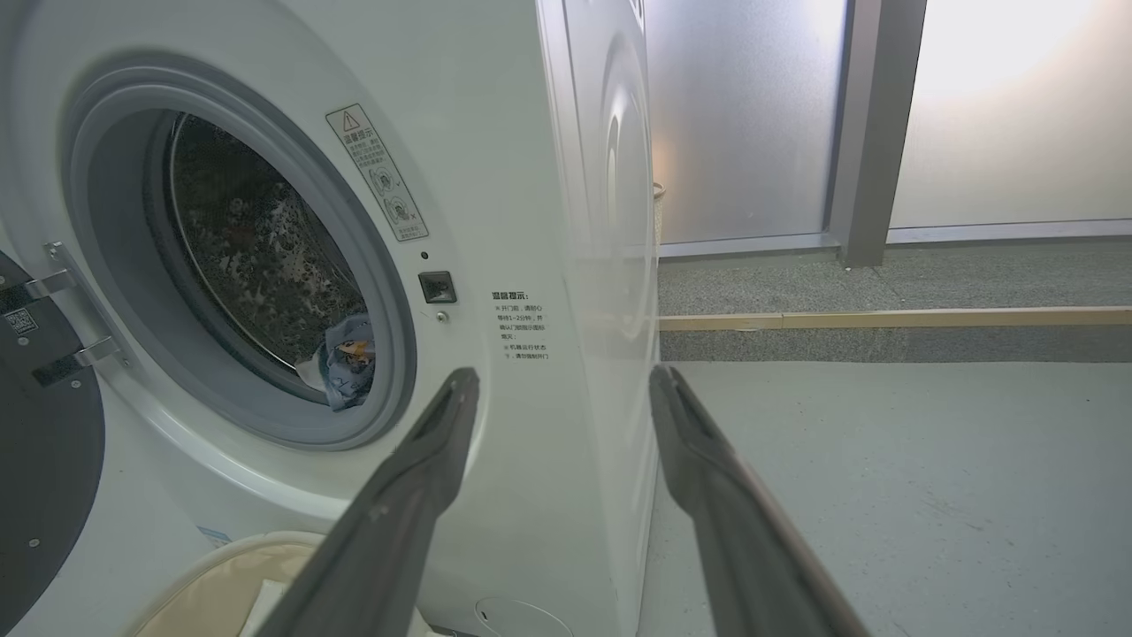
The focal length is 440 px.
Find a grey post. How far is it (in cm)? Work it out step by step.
Position in the image: (871, 133)
Endpoints: (840, 126), (904, 136)
Size in pixels = sqrt((904 - 840)^2 + (136 - 126)^2) = 65 px
Real size: about 12.8 cm
Distance = focal length * real size / size in pixels = 440 * 12.8 / 65 = 86.6 cm
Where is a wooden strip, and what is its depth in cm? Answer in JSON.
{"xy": [884, 318], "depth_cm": 84.7}
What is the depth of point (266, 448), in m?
0.464
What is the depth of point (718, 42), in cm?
94.4
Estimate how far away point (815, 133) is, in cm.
99.4
